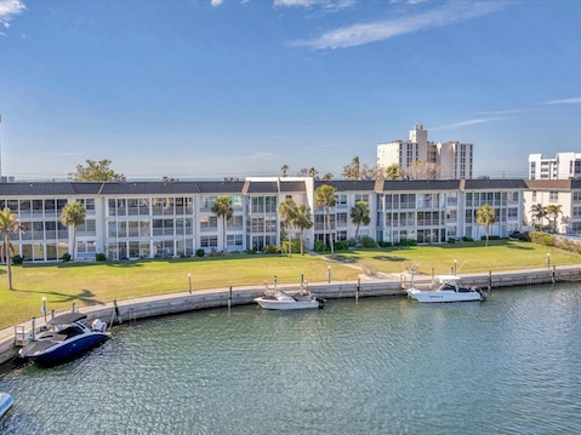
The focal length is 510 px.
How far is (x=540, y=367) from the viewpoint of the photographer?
28737 mm

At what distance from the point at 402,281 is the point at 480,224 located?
3059cm

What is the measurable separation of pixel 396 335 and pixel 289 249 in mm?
24890

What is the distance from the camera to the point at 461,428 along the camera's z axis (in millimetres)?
22087

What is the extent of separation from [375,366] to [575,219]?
191 ft

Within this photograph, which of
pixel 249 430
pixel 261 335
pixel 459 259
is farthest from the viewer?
pixel 459 259

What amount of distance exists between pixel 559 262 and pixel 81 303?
158ft

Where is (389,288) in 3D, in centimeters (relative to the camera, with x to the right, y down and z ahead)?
(876, 632, 4519)

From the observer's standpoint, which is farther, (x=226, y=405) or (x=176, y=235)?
(x=176, y=235)

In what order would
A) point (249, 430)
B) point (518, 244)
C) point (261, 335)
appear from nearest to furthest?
point (249, 430) → point (261, 335) → point (518, 244)

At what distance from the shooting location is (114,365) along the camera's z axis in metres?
28.7

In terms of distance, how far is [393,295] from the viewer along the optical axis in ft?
148

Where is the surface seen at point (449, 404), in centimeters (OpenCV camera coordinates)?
(754, 887, 2437)

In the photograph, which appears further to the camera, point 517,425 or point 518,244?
point 518,244

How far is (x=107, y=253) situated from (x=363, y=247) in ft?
99.4

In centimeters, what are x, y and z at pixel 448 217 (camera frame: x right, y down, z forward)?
(2164, 1, 7052)

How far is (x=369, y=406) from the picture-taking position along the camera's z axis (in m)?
24.0

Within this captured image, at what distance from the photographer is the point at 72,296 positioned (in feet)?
126

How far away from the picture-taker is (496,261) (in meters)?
55.3

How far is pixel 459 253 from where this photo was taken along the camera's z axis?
60.0 meters

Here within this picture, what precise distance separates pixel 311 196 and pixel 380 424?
41938 millimetres

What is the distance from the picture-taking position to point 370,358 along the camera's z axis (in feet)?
98.9

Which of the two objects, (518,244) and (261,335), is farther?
(518,244)
